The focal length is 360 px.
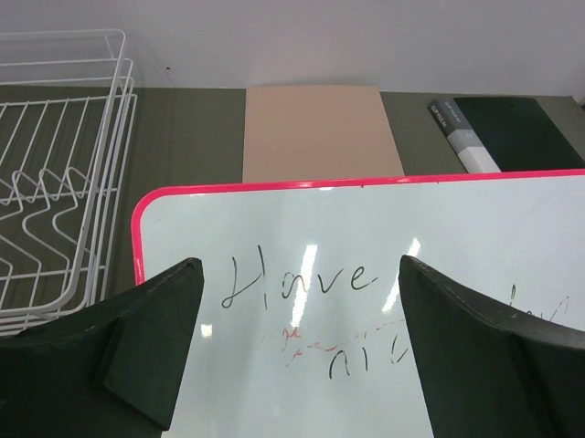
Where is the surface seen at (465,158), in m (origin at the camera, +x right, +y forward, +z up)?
(0.280, 0.591, 0.102)

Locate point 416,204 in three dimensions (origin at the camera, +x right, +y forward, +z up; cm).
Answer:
(9.5, 28.4, 1.2)

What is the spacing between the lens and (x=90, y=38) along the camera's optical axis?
0.520 meters

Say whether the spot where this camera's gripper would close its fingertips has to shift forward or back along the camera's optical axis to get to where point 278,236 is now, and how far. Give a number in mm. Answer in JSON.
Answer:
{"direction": "forward", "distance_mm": 111}

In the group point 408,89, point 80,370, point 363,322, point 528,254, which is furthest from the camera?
point 408,89

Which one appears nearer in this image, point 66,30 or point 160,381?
point 160,381

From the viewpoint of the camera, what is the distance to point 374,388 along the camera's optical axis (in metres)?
0.282

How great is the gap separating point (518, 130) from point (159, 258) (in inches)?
26.46

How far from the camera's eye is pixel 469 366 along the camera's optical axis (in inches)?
3.39

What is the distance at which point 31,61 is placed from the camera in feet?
1.749

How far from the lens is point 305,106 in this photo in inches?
23.75

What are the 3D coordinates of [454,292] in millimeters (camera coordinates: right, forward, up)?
(45, 101, -21)

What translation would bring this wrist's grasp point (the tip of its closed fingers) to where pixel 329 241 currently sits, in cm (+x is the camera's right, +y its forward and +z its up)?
(2.3, 12.0, 0.3)

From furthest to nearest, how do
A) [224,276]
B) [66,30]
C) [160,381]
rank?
[66,30]
[224,276]
[160,381]

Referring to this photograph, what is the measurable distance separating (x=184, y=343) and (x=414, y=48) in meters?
0.638

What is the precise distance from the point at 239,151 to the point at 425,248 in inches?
13.71

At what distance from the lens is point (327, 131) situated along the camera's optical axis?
57.4cm

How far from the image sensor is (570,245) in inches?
12.62

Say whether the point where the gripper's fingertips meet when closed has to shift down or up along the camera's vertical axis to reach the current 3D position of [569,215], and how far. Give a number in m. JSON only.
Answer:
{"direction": "up", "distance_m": 0.023}

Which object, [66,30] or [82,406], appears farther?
[66,30]

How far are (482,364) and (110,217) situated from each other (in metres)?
0.472

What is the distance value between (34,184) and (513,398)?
56.0cm

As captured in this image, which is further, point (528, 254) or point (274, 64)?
point (274, 64)

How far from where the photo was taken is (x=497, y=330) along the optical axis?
2.92 inches

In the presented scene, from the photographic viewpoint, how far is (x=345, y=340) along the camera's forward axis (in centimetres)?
27.4

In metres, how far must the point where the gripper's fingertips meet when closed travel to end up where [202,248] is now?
0.120

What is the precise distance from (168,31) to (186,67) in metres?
0.063
